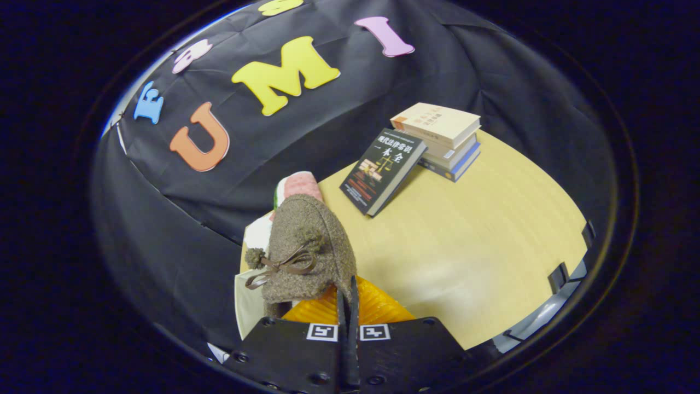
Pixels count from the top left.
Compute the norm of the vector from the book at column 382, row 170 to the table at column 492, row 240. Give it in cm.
Somewhere around 35.4 centimeters.
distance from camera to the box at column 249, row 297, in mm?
Looks like 313 millimeters.
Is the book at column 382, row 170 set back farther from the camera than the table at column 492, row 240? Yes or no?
yes
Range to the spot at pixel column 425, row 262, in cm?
33.9 centimeters.
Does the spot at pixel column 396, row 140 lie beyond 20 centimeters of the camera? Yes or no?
yes
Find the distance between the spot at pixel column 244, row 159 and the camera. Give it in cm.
The depth is 64.7 centimeters.
